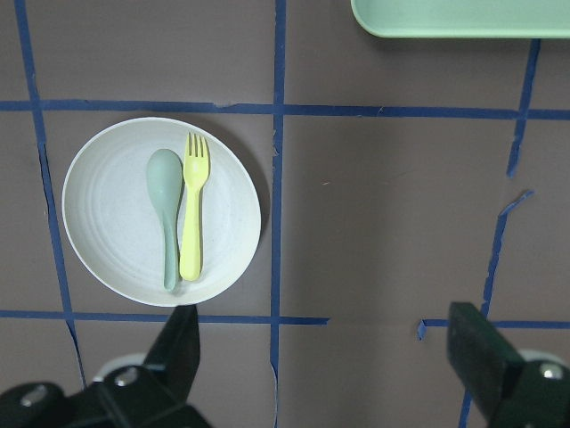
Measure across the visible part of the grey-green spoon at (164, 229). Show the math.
True size ≈ 14.8 cm
Opposite edges: (164, 149), (164, 286)
Size in the image = 286 - 149 = 137 px
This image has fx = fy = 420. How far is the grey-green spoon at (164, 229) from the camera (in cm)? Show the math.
Distance from the camera = focal length × true size / size in the image = 420 × 14.8 / 137 = 45.4 cm
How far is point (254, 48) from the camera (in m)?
0.392
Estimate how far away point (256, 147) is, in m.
0.422
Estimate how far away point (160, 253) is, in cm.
45.6
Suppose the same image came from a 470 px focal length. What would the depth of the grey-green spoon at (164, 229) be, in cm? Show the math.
Distance from the camera = focal length × true size / size in the image = 470 × 14.8 / 137 = 50.8 cm
